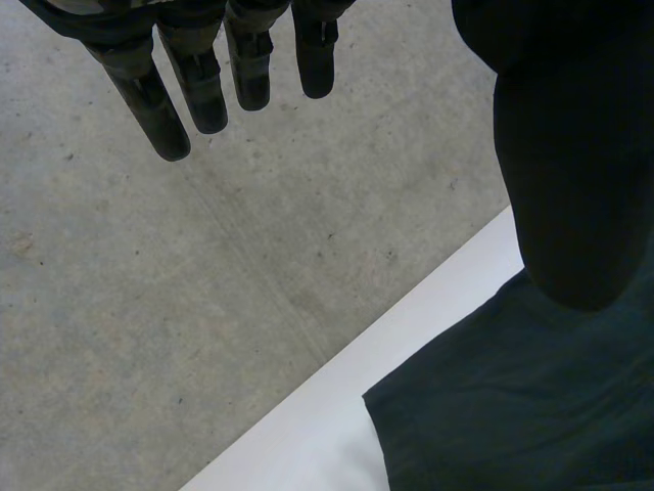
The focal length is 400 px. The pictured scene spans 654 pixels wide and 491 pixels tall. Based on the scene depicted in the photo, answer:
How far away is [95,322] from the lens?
568mm

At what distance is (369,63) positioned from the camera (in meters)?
0.784

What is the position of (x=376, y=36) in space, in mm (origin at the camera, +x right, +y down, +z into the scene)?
(97, -426, 799)

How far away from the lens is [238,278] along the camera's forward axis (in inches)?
25.32

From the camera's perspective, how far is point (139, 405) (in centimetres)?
57.1

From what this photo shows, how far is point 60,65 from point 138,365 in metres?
0.467

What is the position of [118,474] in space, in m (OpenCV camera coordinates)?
(-0.290, 0.312, 0.550)

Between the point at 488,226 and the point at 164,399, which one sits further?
the point at 488,226

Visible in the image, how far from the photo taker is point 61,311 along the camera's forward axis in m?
0.557

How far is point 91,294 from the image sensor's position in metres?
0.572

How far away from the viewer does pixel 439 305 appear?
1.861ft

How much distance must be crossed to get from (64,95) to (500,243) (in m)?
0.712

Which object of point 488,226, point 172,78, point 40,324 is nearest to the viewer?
point 40,324

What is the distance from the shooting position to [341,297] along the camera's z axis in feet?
2.280

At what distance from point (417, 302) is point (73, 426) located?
52.5cm

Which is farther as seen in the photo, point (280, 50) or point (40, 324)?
point (280, 50)

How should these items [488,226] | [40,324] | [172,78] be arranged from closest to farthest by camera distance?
[40,324], [172,78], [488,226]

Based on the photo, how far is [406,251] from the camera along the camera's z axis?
749 millimetres

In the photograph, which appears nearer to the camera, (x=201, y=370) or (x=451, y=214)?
(x=201, y=370)

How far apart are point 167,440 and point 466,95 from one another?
2.779 feet

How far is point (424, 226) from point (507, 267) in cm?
25.3

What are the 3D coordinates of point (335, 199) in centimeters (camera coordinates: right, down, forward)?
(1.4, -8.7, 71.8)

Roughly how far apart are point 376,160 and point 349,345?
344 millimetres
